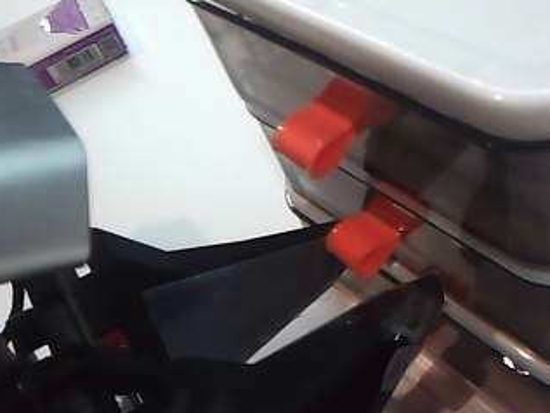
Tell me how much more distant the spot at pixel 146,170 is than the spot at pixel 117,318. Measure in cm.

18.2 cm

I'd like to know how much farther the spot at pixel 170,148 is than the spot at pixel 339,65 from where the camera is. Measure in cm.

23.7 cm

Depth check: which is nearer the camera, the spot at pixel 266,340 or the spot at pixel 285,212?

the spot at pixel 266,340

the depth at the spot at pixel 290,110 in cm?

21.6 cm

Report the point-to-point distance between the spot at pixel 170,148 and the spot at pixel 339,65. Measure in cm.

24.7 cm

